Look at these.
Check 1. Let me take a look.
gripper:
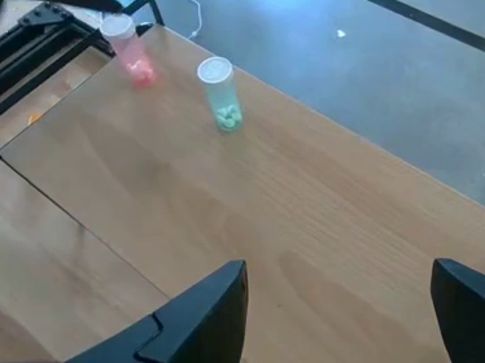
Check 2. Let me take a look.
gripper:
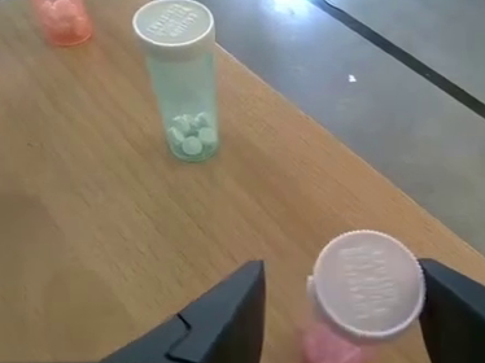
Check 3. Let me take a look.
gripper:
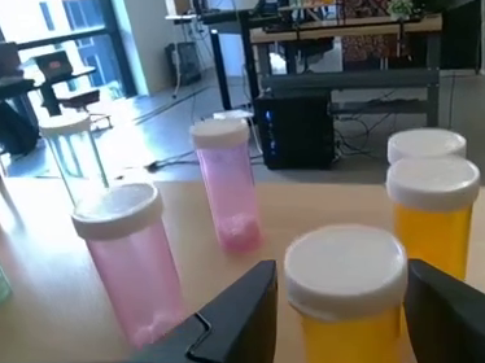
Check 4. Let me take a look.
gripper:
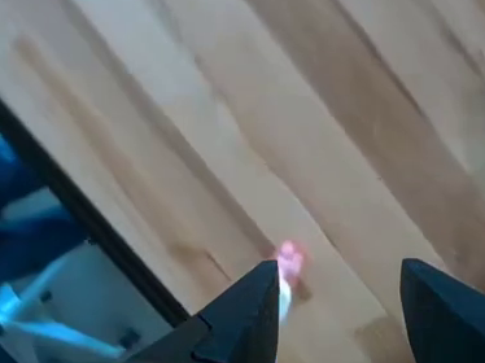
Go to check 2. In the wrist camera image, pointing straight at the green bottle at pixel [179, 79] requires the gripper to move up.
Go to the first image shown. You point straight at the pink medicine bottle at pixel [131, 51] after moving 16.3 cm left and 5.2 cm up.
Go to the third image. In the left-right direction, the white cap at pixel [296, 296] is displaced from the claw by 1.3 cm left.
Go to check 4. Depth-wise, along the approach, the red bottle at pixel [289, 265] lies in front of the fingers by 16.9 cm.
